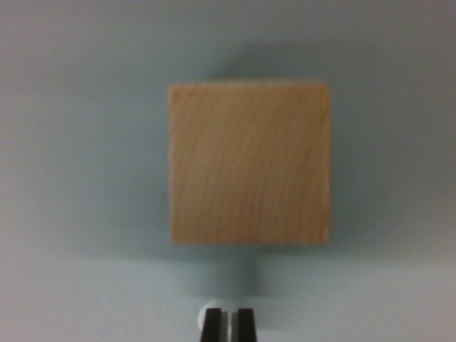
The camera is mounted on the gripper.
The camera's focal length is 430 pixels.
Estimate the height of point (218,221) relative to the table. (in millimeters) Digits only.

41

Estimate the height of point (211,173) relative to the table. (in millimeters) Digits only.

41

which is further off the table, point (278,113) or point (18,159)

point (278,113)

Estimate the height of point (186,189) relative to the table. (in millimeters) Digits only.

41

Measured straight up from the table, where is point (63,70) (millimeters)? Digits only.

0

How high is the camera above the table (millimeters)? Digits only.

158

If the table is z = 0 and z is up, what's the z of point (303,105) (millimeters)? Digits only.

41

